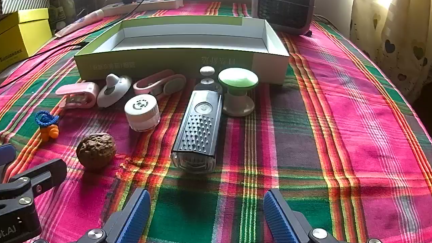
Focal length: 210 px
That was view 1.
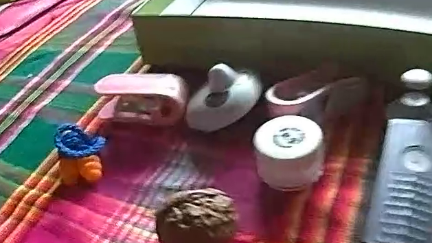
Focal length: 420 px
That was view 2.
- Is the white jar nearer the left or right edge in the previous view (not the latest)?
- left
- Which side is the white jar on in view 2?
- right
